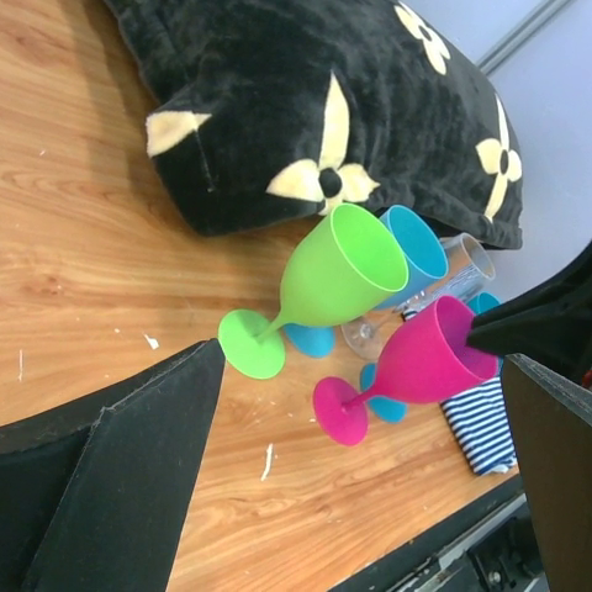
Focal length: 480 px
Q: Lateral offset direction of the black cushion located at 301,107 relative to the TCP: left or right?
A: left
Q: How far the fingers are from the blue cup located at 422,247?
A: 344 millimetres
Q: I want to know the distance between the gripper fingertips and the green cup located at 348,264.
A: 199 millimetres
Q: 240 millimetres forward along the gripper axis — would that still leave it short of the black cushion located at 301,107?
A: yes
